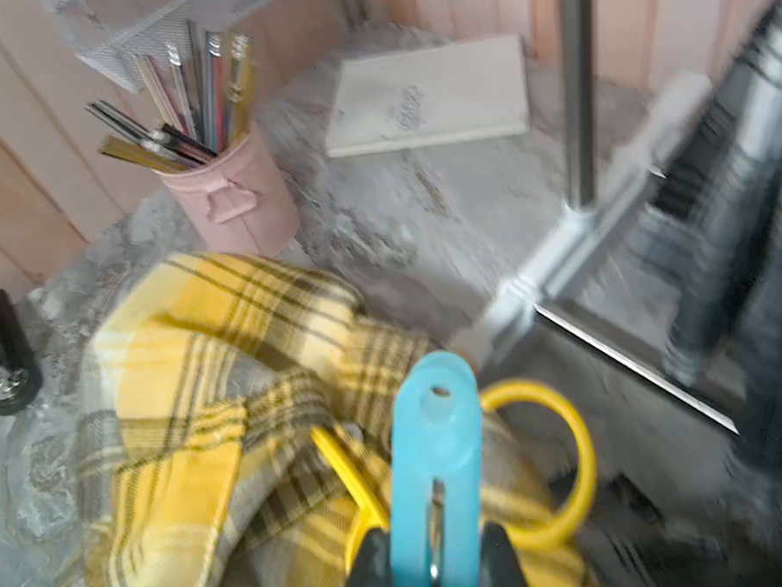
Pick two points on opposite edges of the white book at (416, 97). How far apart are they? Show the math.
Physical size ~ 21.7 cm
Opposite edges: (333, 108), (525, 83)
Size in pixels = sqrt((525 - 333)**2 + (108 - 83)**2) = 194 px
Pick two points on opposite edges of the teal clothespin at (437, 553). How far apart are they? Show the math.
Physical size ~ 1.1 cm
Opposite edges: (391, 553), (479, 554)
Size in pixels = sqrt((479 - 391)**2 + (554 - 553)**2) = 88 px
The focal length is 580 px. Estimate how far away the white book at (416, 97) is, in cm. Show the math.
Depth = focal length * physical size / size in pixels = 580 * 21.7 / 194 = 64.9 cm
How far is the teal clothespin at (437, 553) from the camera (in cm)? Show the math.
Depth = focal length * physical size / size in pixels = 580 * 1.1 / 88 = 7.2 cm
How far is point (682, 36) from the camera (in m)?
0.584
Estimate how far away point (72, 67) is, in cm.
59.8
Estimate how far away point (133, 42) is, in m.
0.559
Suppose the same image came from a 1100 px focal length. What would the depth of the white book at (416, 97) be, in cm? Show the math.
Depth = focal length * physical size / size in pixels = 1100 * 21.7 / 194 = 123.0 cm
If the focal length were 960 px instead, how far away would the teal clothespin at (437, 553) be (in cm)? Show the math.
Depth = focal length * physical size / size in pixels = 960 * 1.1 / 88 = 12.0 cm
